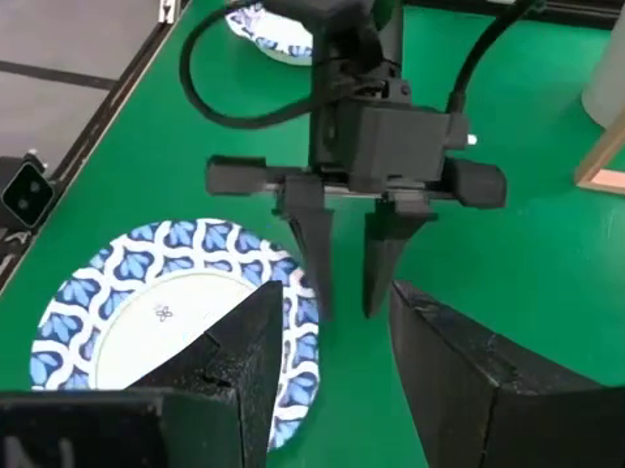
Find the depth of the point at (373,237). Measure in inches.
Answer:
~10.4 inches.
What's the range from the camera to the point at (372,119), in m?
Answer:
~0.204 meters.
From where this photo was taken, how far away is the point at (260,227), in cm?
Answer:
~36.2 centimeters.
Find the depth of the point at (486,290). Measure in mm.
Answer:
~333 millimeters.
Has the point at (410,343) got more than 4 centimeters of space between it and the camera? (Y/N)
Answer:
Y.
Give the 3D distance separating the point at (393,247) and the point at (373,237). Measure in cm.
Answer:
~1.5 centimeters.
